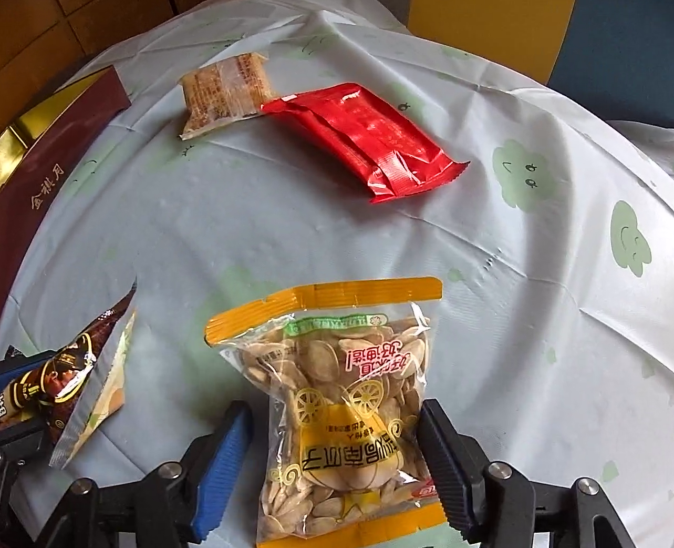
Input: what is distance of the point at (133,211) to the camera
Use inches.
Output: 6.4 in
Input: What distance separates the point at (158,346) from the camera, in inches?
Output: 4.9 in
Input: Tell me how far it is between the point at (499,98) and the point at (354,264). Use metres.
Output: 0.197 m
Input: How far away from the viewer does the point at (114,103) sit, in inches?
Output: 8.6 in
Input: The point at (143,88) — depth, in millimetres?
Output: 254 mm
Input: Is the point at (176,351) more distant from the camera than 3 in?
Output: Yes
